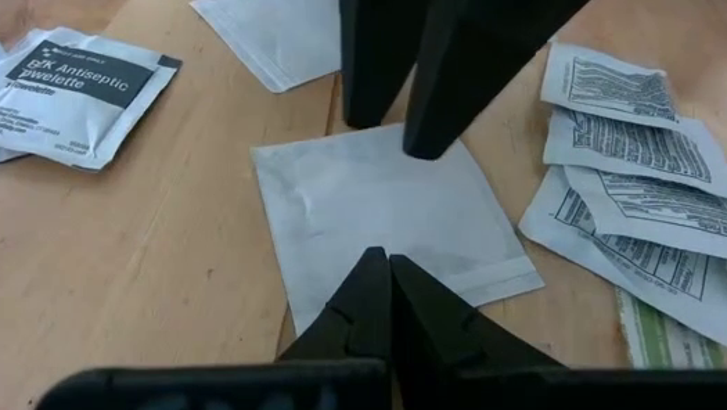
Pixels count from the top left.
Query: what is distance of the surface at column 115, row 53 to the camera
In cm, please.
Result: Along the camera's viewing axis, the surface at column 115, row 53 is 14.4 cm out.
Query: how much farther is the surface at column 521, row 173 compared to the surface at column 299, row 276
In cm, please.
Result: Compared with the surface at column 299, row 276, the surface at column 521, row 173 is farther from the lens by 2.8 cm.
Query: From the camera's viewpoint, is the surface at column 67, row 341 closer in than the surface at column 506, row 283? Return a boolean.
Result: True
Query: Work out how far the surface at column 13, row 68 is from the camera's viewpoint. In cm, please.
Result: The distance between the lens and the surface at column 13, row 68 is 13.2 cm.
Query: Estimate the camera's range to the surface at column 687, row 71. In cm, please.
Result: The distance between the lens and the surface at column 687, row 71 is 18.2 cm.
